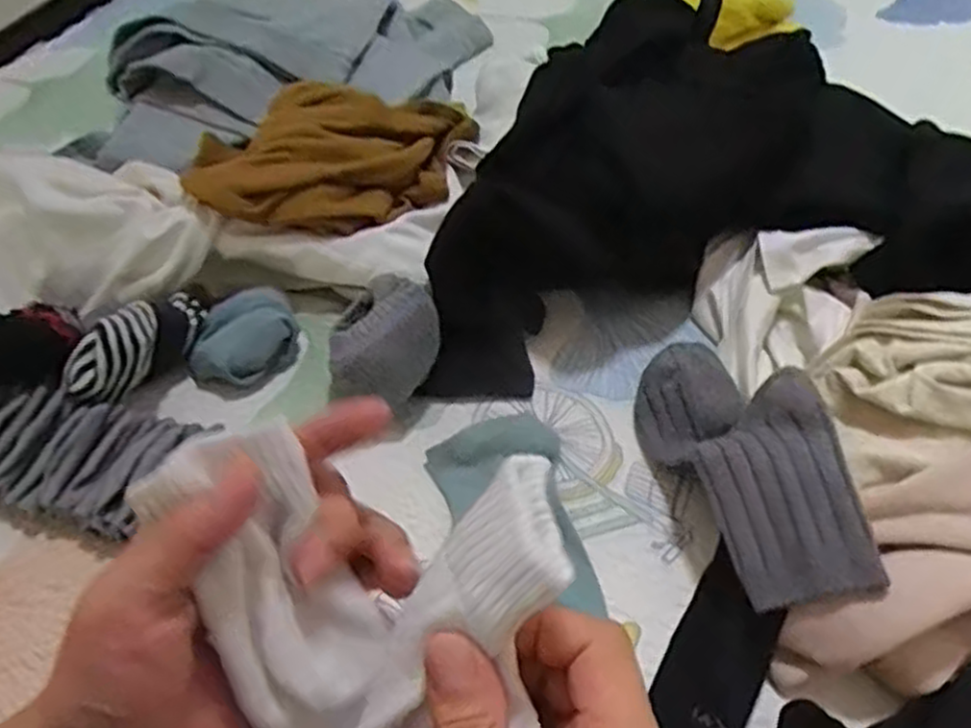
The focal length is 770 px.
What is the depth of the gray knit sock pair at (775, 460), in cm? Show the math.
Endpoints: (689, 342), (783, 609)
Real size ~ 18.5 cm
Size in the image = sqrt((783 - 689)**2 + (609 - 342)**2) = 283 px
Distance from the camera = focal length * real size / size in the image = 770 * 18.5 / 283 = 50.3 cm
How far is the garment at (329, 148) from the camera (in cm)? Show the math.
Endpoints: (198, 144), (445, 174)
Real size ~ 21.9 cm
Size in the image = sqrt((445 - 198)**2 + (174 - 144)**2) = 249 px
Distance from the camera = focal length * real size / size in the image = 770 * 21.9 / 249 = 67.7 cm
